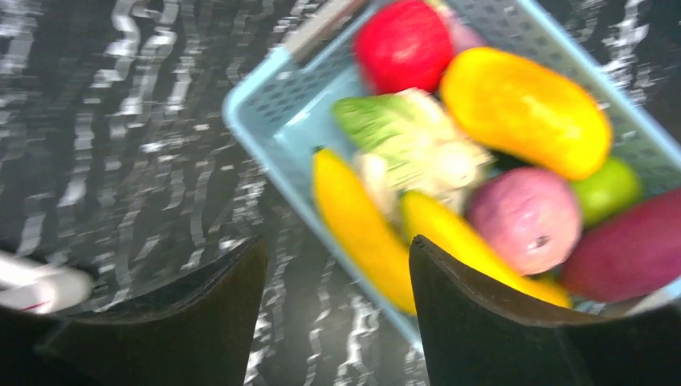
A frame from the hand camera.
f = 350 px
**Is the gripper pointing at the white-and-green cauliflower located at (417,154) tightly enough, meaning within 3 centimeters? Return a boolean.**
False

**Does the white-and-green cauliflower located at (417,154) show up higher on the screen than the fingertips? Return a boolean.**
True

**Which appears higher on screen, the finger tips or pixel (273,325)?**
The finger tips

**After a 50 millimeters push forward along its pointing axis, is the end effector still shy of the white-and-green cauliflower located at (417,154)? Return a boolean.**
True

